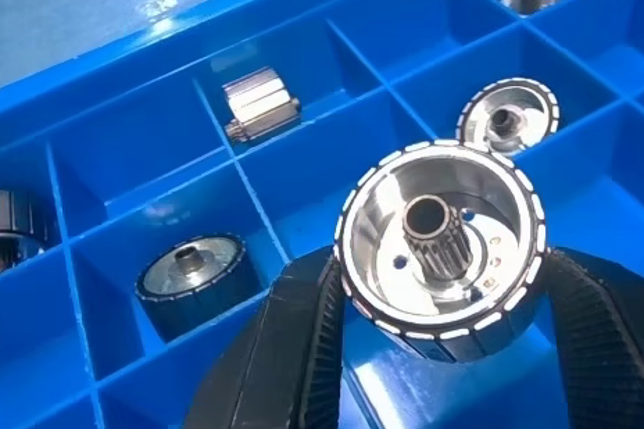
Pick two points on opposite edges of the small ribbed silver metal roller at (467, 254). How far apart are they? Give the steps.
Real span ≈ 3.8 cm
Endpoints: (336, 229), (540, 268)
Span in the image = sqrt((540 - 336)^2 + (268 - 229)^2) = 208 px
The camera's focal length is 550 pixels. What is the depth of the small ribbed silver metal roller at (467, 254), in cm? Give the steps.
Distance from the camera = focal length * real span / span in the image = 550 * 3.8 / 208 = 10.0 cm
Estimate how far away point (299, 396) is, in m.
0.066
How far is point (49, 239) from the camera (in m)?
0.189
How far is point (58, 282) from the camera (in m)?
0.170
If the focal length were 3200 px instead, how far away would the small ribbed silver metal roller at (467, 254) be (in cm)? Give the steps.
Distance from the camera = focal length * real span / span in the image = 3200 * 3.8 / 208 = 58.5 cm
